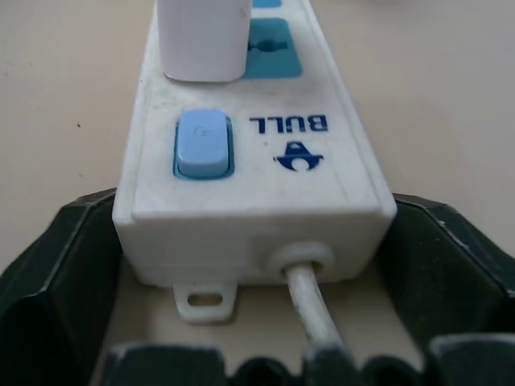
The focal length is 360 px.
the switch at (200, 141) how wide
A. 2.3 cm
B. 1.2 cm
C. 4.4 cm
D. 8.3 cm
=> B
